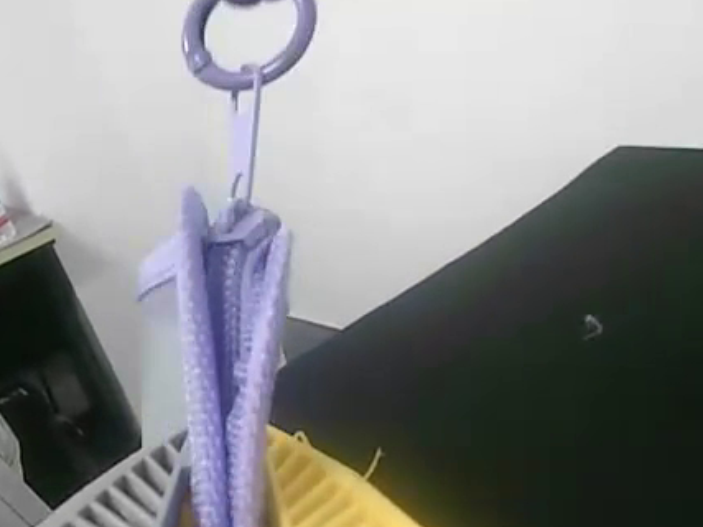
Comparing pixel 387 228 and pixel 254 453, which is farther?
pixel 387 228

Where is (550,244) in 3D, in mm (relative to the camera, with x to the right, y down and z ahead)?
(139, -13, 538)

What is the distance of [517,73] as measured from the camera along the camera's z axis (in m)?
0.82

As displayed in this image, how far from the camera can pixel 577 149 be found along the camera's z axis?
82.3 centimetres

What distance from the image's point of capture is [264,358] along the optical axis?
0.11 metres

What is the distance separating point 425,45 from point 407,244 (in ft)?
1.03

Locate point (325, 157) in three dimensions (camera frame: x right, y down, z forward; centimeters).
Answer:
(-4.0, -15.8, 112.4)

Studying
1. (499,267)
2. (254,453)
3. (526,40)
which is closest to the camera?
(254,453)

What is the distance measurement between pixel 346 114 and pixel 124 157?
723mm

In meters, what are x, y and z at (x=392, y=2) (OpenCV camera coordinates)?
(0.046, -0.298, 0.886)

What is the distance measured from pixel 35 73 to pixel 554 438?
1.38m

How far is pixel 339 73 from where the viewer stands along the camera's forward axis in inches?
39.31

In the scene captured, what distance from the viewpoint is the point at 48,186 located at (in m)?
1.52

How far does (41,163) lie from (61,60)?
0.687 feet

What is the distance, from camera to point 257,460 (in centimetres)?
10.3

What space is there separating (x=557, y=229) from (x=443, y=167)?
16.48 inches

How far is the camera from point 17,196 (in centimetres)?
149.9

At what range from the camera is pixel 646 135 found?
0.76 meters

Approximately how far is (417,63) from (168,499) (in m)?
0.86

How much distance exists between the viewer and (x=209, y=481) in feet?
0.33

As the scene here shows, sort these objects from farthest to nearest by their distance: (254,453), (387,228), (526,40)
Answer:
1. (387,228)
2. (526,40)
3. (254,453)

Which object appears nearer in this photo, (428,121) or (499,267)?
(499,267)
